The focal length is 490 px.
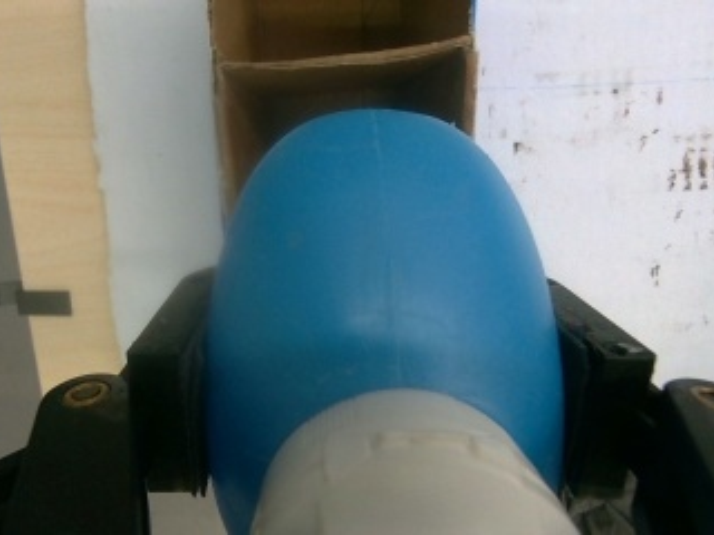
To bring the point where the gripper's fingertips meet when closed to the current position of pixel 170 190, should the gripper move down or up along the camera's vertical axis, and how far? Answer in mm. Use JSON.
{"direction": "up", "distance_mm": 65}

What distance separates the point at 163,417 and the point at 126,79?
0.336m

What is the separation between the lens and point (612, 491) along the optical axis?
8.2cm

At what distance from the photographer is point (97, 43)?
0.328 metres

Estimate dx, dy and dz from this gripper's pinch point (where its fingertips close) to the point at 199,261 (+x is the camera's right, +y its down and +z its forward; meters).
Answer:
(-0.121, -0.012, 0.250)

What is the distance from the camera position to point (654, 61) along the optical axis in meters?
0.353

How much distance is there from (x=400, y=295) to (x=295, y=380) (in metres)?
0.019

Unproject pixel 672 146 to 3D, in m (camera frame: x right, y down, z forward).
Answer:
(0.225, -0.087, 0.366)

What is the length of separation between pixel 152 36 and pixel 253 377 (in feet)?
1.118

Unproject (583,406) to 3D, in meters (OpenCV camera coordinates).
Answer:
(0.036, 0.022, 0.080)

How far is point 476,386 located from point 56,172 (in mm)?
385

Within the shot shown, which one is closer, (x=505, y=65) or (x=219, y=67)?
(x=219, y=67)

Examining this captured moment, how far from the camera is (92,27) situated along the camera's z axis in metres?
0.327

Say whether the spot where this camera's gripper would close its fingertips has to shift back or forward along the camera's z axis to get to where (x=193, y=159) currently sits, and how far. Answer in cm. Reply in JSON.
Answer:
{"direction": "forward", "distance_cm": 23.4}

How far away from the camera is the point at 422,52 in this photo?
184mm

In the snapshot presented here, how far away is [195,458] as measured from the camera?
0.244 ft

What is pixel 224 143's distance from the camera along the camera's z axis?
18.5 centimetres

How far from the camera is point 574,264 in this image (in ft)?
1.245

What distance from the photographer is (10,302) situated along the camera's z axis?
15.17 inches

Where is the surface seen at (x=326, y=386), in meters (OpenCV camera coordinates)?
(-0.004, 0.016, 0.067)

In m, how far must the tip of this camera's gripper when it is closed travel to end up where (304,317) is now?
0.045

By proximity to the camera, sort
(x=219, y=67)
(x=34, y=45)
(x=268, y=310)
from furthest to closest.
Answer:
(x=34, y=45), (x=219, y=67), (x=268, y=310)

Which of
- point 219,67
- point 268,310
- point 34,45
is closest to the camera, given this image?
point 268,310

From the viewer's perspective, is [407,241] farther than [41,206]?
No

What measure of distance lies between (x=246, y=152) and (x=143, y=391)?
0.175 metres

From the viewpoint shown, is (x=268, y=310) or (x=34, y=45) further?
(x=34, y=45)

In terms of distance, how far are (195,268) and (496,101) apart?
0.252 meters
